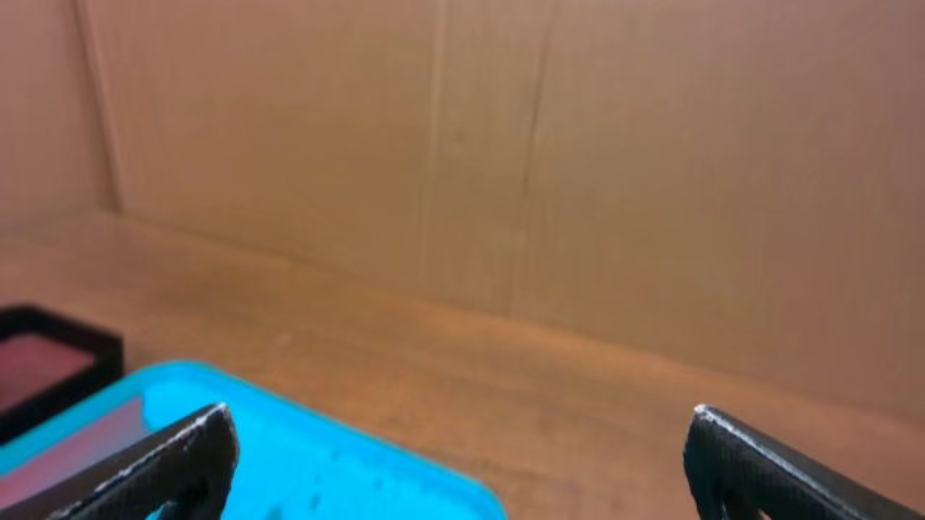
how far is the hand from the light blue plate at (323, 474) at the finger tips
(Unit: cm) Estimated at 37 cm.
